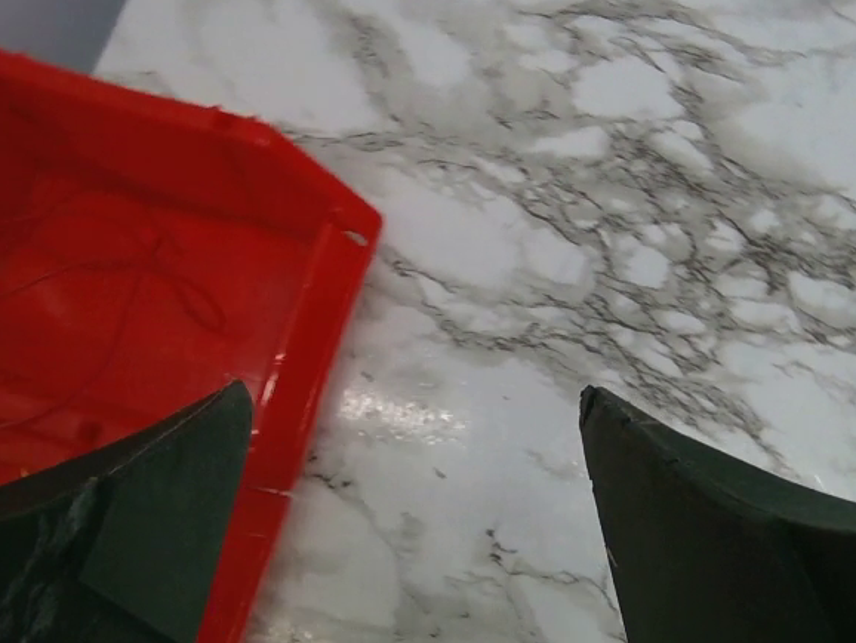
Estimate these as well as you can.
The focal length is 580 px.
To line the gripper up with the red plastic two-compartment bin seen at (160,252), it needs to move 12.3 centimetres to the left.
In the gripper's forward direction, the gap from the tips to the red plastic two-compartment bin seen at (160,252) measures 11.8 centimetres.
